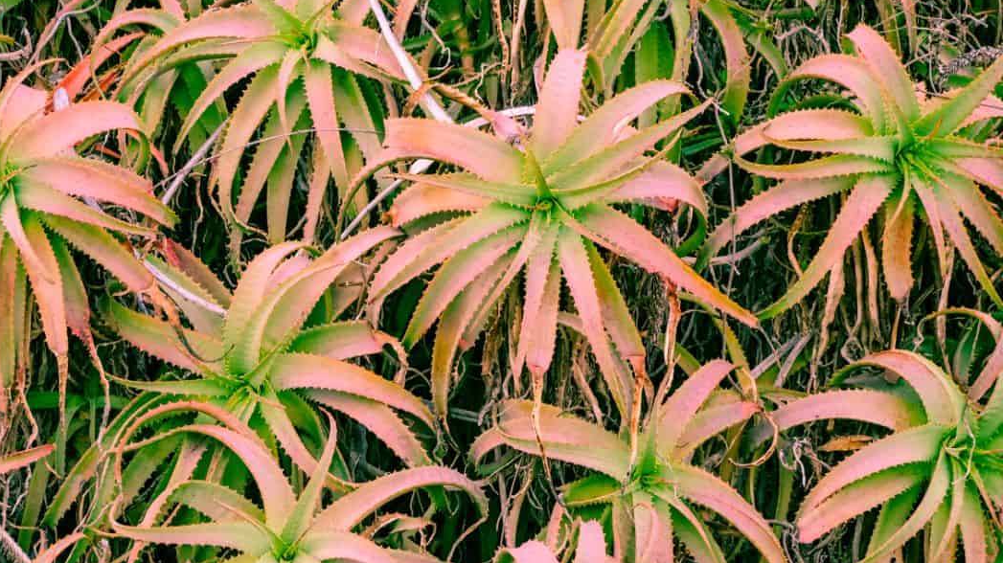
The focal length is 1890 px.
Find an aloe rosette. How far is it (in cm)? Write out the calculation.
Location: (537, 222)
Edges: (372, 308), (696, 112)
Apparent size = √((696 - 372)² + (308 - 112)²) = 379 px
Physical size ≈ 44.0 cm
Depth = focal length · physical size / apparent size = 1890 · 44.0 / 379 = 219.4 cm
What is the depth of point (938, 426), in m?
2.25
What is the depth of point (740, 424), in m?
2.34
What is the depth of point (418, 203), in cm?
225.1
